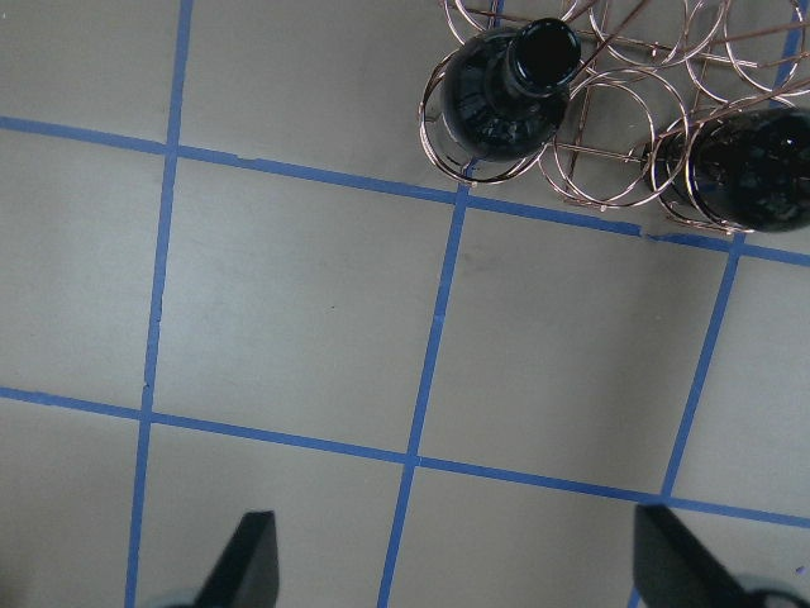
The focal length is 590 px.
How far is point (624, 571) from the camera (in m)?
0.555
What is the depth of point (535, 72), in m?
0.232
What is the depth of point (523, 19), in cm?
45.8
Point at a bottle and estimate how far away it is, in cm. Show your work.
Position in the image: (749, 158)
Endpoints: (737, 114), (737, 223)
Size in pixels = 223 − 114 = 109 px
Actual size ≈ 6.3 cm
Depth = focal length × actual size / size in pixels = 590 × 6.3 / 109 = 34.1 cm
